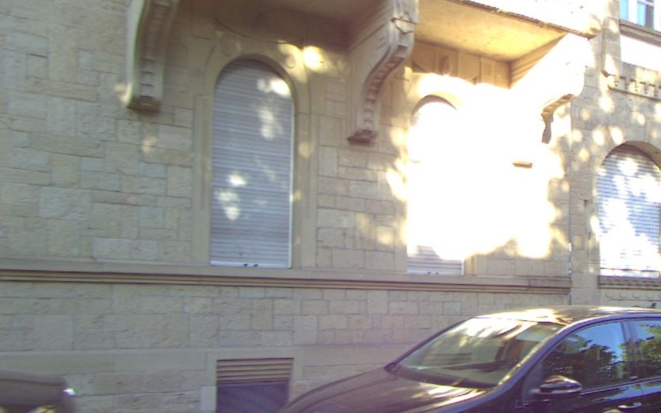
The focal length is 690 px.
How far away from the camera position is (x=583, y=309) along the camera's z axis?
368 inches

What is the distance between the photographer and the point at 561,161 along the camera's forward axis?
29.1ft

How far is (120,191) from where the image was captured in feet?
22.0

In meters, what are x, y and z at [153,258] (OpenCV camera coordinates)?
(-1.67, 0.49, 6.79)

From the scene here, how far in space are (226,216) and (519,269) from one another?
12.1ft

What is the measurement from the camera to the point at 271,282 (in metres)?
7.14

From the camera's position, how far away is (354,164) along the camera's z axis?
771cm

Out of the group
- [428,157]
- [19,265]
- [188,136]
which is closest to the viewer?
[19,265]

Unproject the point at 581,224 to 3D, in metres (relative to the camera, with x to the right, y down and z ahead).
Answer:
(3.60, 0.23, 9.52)

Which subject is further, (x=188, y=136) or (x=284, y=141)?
(x=284, y=141)

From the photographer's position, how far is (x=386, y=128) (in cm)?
785

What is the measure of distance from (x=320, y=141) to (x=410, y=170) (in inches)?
50.7

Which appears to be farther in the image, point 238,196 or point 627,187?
point 627,187

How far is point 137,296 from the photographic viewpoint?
6682 millimetres

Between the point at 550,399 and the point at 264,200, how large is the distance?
4214 mm

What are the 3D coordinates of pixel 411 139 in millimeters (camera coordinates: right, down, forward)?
(976, -768, 8310)

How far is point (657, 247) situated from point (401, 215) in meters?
4.96

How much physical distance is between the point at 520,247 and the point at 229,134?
379cm

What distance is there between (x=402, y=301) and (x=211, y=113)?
2819 millimetres

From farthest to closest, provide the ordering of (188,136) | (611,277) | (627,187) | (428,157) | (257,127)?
(627,187), (611,277), (428,157), (257,127), (188,136)

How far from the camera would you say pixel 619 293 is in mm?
9647

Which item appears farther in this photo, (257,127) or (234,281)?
(257,127)

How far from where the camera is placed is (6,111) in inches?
254
